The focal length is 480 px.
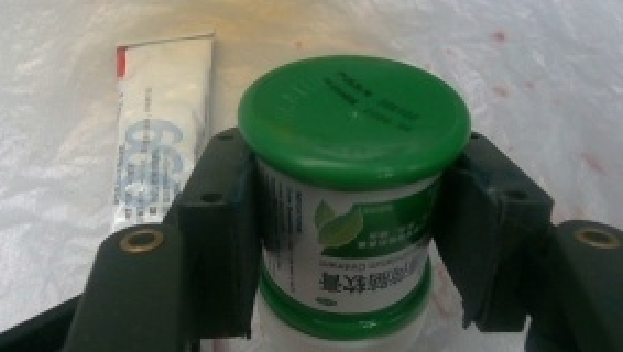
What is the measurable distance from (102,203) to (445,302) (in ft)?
0.32

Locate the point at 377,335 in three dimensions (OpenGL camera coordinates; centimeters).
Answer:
(1.3, -3.1, -9.1)

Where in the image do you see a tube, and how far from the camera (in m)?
(161,130), 0.136 m

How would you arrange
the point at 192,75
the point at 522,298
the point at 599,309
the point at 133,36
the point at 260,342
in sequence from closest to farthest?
the point at 599,309 < the point at 522,298 < the point at 260,342 < the point at 192,75 < the point at 133,36

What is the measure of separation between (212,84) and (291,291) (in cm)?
9.1

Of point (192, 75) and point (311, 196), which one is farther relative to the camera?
point (192, 75)

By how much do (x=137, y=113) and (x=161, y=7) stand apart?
6.2 centimetres

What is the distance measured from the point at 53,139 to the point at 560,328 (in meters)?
0.14

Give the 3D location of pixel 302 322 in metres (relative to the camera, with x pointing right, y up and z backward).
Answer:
(-0.002, -0.029, -0.092)

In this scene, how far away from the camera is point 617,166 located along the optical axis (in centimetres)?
14.3

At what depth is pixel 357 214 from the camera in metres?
0.08

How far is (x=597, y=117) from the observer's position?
0.15m

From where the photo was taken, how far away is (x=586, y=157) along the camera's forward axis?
0.14m

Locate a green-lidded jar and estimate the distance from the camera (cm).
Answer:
[353, 196], 7.7 cm

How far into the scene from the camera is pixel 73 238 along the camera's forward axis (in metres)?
0.13

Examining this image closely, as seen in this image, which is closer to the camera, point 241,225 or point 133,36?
point 241,225

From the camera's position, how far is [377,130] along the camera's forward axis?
80 millimetres

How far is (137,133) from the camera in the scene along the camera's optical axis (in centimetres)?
13.5

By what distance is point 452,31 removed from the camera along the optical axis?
0.18 m
